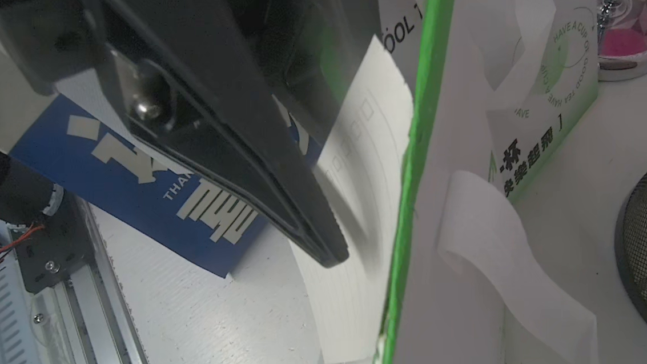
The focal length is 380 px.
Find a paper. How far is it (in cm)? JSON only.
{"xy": [359, 163], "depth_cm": 11.3}
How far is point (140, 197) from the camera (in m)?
0.269
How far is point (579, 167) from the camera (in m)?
0.376
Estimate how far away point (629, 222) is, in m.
0.315
